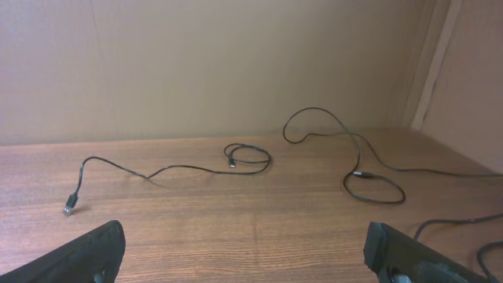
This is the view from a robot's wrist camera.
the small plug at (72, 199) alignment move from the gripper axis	26.8 centimeters left, 16.7 centimeters down
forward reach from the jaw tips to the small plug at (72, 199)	23.6 centimeters
